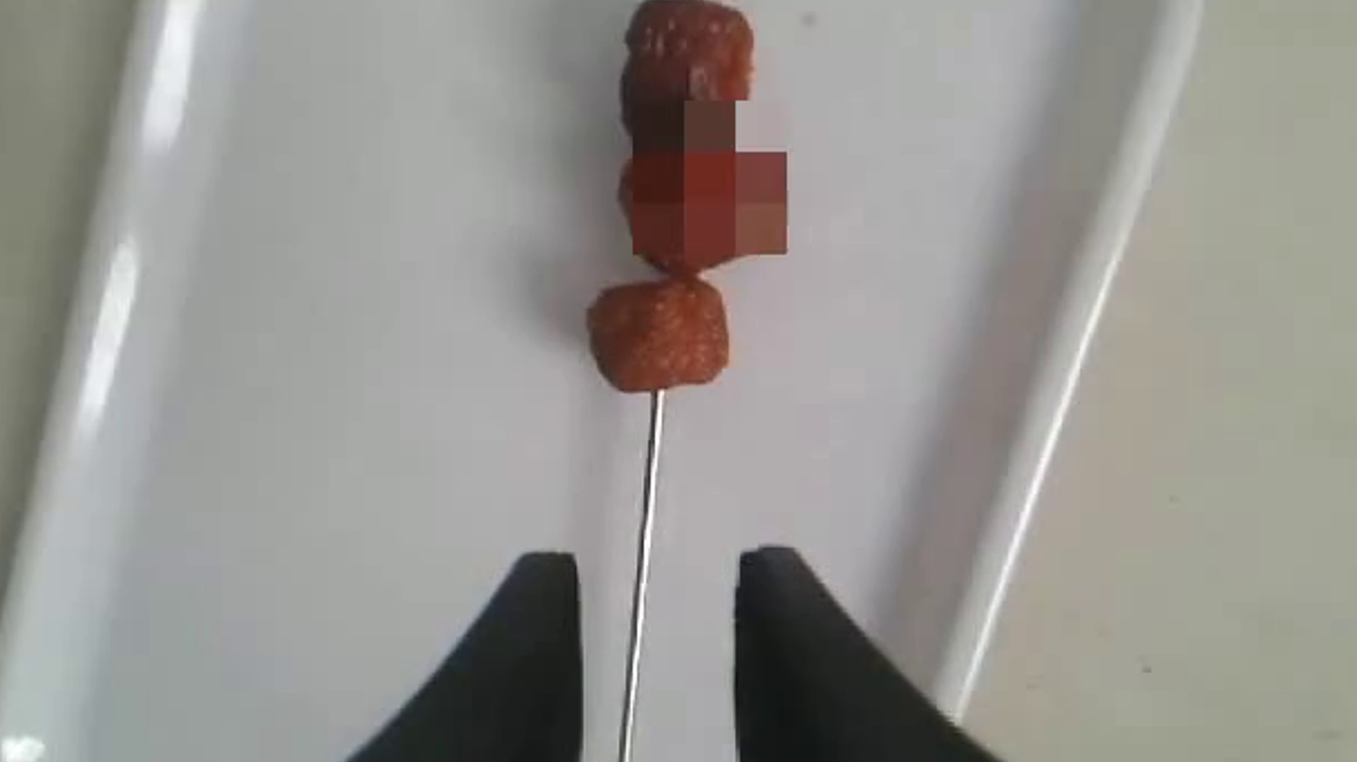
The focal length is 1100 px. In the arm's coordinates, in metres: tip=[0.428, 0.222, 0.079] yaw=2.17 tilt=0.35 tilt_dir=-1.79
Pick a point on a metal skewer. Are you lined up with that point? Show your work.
Metal skewer: pixel (629, 725)
Where the gripper would land: (763, 454)
Gap right in the picture ≈ -0.024 m
Gap up in the picture ≈ -0.056 m
Picture right, in the arm's axes = (cos(yaw), sin(yaw)) = (cos(2.17), sin(2.17)) = (-0.564, 0.826)
Picture up, in the arm's axes = (-sin(yaw), cos(yaw)) = (-0.826, -0.564)
Move = gap right × picture right + gap up × picture up = -0.024 × (-0.564, 0.826) + (-0.056) × (-0.826, -0.564) = (0.060, 0.012) m
Target = tip + move = (0.428, 0.222) + (0.060, 0.012) = (0.488, 0.234) m
Distance to move = √(0.060² + 0.012²) = 0.061 m
Lined up (within 0.02 m)? 0.061 ≥ 0.02, so no
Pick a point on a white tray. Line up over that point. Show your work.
White tray: pixel (334, 403)
Where the gripper would land: (763, 454)
Gap right in the picture ≈ -0.089 m
Gap up in the picture ≈ 0.004 m
Picture right, in the arm's axes = (cos(yaw), sin(yaw)) = (cos(2.17), sin(2.17)) = (-0.564, 0.826)
Picture up, in the arm's axes = (-sin(yaw), cos(yaw)) = (-0.826, -0.564)
Move = gap right × picture right + gap up × picture up = -0.089 × (-0.564, 0.826) + 0.004 × (-0.826, -0.564) = (0.047, -0.076) m
Target = tip + move = (0.428, 0.222) + (0.047, -0.076) = (0.475, 0.146) m
Distance to move = √(0.047² + (-0.076)²) = 0.089 m
Lined up already (within 0.02 m)? 0.089 ≥ 0.02, so no
